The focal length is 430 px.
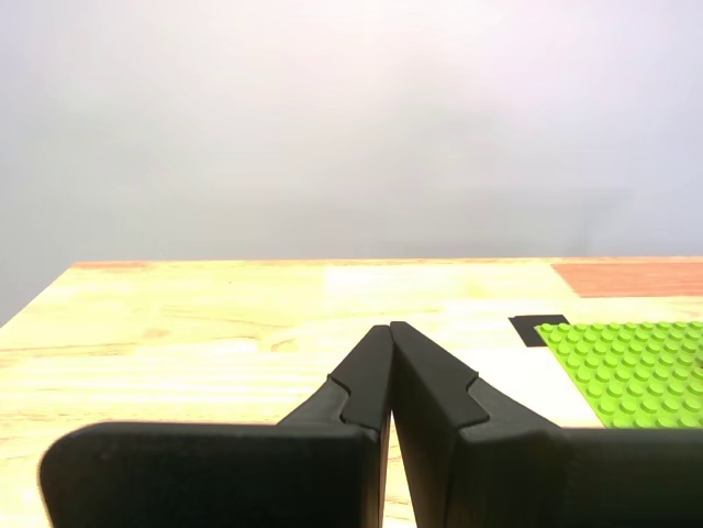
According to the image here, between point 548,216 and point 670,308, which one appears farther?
point 548,216

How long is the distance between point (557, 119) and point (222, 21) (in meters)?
0.74

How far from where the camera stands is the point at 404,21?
85.8cm

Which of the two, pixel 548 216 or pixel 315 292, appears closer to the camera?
pixel 315 292

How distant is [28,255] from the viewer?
1.05 meters

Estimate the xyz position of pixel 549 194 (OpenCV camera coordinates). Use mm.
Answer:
(486, -166, 1037)

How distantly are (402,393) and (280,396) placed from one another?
25.3cm

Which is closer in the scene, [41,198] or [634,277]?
[634,277]

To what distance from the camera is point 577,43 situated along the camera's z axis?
88.8 cm

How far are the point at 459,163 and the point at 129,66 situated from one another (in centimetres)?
73.2

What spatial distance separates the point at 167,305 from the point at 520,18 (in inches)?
34.11

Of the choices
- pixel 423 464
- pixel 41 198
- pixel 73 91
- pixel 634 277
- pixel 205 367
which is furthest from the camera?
pixel 41 198

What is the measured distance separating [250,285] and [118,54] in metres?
0.69

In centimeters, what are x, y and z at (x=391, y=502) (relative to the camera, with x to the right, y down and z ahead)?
(2.5, 13.7, 24.7)

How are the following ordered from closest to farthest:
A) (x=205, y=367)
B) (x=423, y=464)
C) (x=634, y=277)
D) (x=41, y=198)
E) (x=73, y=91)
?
1. (x=423, y=464)
2. (x=205, y=367)
3. (x=634, y=277)
4. (x=73, y=91)
5. (x=41, y=198)

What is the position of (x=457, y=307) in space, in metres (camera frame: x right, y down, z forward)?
(0.108, 0.044, 0.427)

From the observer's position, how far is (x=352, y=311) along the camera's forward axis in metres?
0.42

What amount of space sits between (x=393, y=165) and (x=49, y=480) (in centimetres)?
99.1

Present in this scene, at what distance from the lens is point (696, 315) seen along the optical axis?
1.379ft

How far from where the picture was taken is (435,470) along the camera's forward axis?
0.07m

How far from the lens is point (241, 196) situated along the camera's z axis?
100.2cm

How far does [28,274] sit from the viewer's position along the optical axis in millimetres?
1069

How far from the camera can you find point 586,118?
3.139ft
